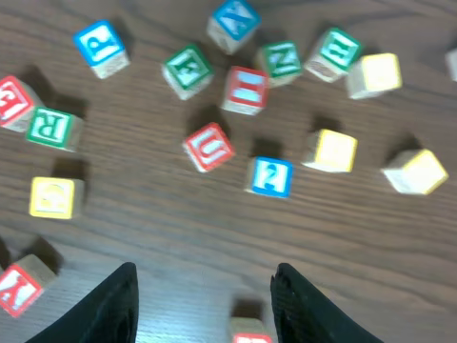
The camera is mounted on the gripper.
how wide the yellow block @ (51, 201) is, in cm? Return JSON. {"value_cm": 3}
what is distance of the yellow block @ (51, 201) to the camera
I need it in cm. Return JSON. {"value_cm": 24}
